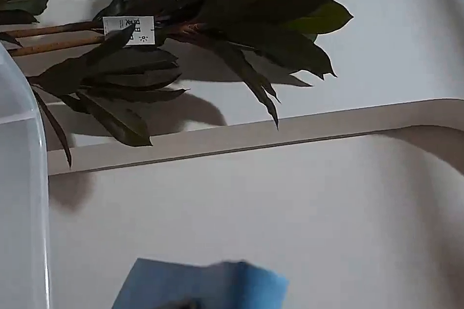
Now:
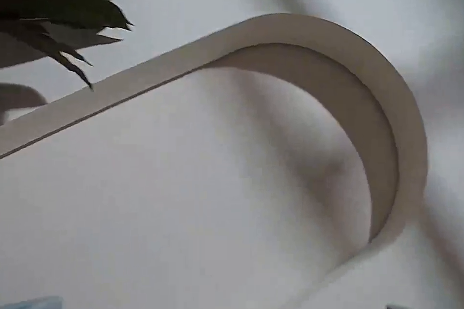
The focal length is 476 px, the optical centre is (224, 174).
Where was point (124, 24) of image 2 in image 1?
[325, 72]
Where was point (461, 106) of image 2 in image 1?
out of view
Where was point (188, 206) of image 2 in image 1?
[323, 264]
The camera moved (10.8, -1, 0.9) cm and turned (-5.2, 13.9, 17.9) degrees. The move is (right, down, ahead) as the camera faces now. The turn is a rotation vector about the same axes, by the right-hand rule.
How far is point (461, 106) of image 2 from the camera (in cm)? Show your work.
Match in image 1: out of view, so can't triangulate
Estimated depth ≈ 149.0 cm
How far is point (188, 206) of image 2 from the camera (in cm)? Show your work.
Match in image 1: (323, 264)
Lens distortion: small
With the camera's turn undone = (323, 264) rotated by (5.2, -13.9, -17.9) degrees = (223, 203)
Disparity in x = 223 - 188 = 35 px
Pixels from centre = 223 - 224 = -1 px
Depth = (focal length * move right - pixels from centre * move ahead) / disparity = (476 * 10.8 - (-1) * 0.9) / 35 = (5140.8 - (-0.9)) / 35 = 5141.7 / 35 = 146.9 cm
